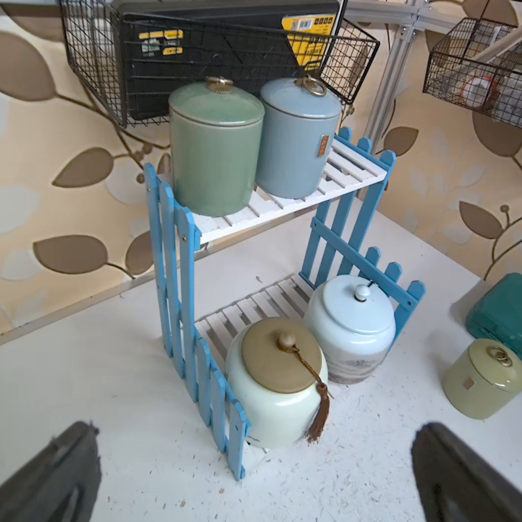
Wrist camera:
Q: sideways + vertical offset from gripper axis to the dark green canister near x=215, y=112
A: left 3.3 centimeters; up 6.3 centimeters
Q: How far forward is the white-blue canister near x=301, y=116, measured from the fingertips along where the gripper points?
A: 24.8 centimeters
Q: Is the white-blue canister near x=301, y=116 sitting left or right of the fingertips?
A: right
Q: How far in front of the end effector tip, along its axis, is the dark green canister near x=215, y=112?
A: 20.9 centimeters
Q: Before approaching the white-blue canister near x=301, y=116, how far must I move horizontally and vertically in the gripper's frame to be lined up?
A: right 3.7 centimeters; up 5.6 centimeters
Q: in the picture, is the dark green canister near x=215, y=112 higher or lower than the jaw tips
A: higher
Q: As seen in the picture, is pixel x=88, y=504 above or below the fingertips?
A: below
